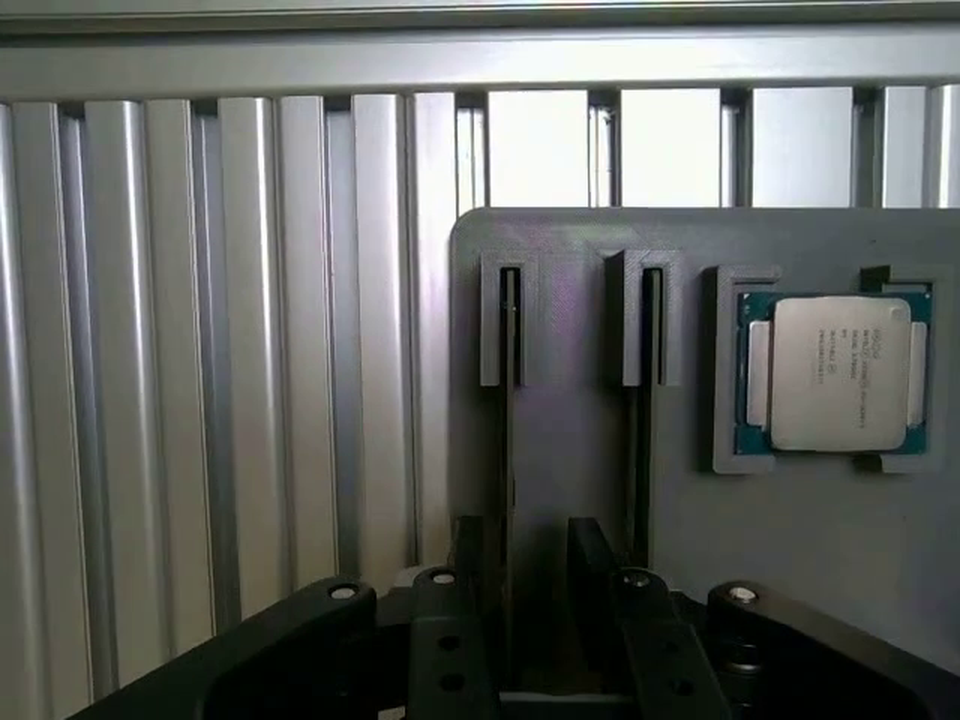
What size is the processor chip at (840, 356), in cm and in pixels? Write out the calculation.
Actual span ≈ 4.2 cm
Edges: (840, 296), (840, 450)
Apparent span = 450 − 296 = 154 px
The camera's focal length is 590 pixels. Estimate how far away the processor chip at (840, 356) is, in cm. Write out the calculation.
Distance from the camera = focal length × actual span ÷ apparent span = 590 × 4.2 ÷ 154 = 16.1 cm
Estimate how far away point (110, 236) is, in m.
0.179
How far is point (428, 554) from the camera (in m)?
0.181
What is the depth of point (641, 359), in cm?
15.2
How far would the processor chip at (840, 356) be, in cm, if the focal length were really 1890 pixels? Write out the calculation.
Distance from the camera = focal length × actual span ÷ apparent span = 1890 × 4.2 ÷ 154 = 51.5 cm
